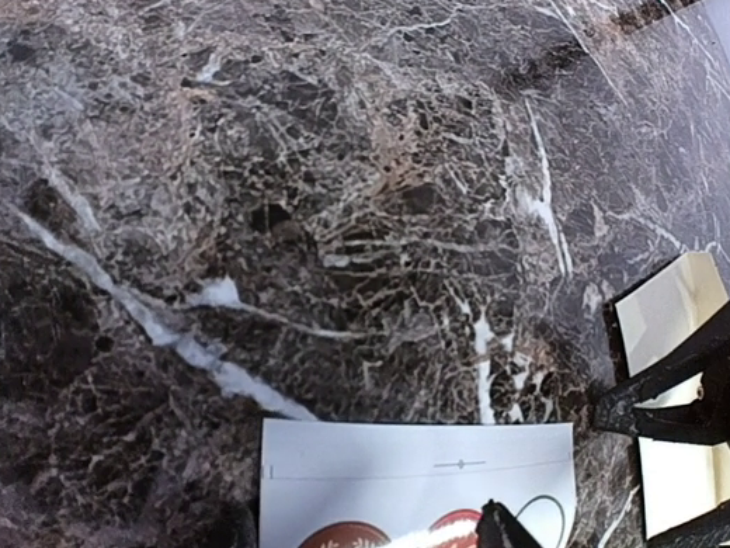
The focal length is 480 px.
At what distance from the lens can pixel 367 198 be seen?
12.6 cm

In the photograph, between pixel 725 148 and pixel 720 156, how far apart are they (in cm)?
3.5

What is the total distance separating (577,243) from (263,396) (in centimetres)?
13.6

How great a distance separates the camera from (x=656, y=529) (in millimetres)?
189

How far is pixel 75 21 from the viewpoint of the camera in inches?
3.52

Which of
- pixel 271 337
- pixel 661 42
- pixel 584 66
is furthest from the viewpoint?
pixel 661 42

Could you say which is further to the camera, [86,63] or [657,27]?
[657,27]

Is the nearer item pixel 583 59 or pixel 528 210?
pixel 528 210

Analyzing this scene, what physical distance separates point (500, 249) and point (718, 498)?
27.6 centimetres

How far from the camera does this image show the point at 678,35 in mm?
358

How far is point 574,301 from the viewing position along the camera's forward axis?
0.171m

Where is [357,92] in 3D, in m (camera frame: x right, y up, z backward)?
(-0.002, 0.051, -0.130)

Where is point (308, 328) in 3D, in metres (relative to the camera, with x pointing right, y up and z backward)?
(-0.013, -0.013, -0.111)

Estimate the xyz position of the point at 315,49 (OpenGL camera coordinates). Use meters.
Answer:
(-0.014, 0.063, -0.125)

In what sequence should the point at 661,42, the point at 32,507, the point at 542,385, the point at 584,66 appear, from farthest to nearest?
1. the point at 661,42
2. the point at 584,66
3. the point at 542,385
4. the point at 32,507

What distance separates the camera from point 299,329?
0.362ft

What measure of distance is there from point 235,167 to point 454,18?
0.356 ft

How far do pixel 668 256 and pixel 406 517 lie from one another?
21.0 centimetres

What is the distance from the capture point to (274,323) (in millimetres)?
107

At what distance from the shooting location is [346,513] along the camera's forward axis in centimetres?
10.7

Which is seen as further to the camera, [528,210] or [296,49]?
[528,210]

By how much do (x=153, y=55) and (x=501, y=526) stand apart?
12.7cm

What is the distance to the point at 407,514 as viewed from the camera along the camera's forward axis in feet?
0.378
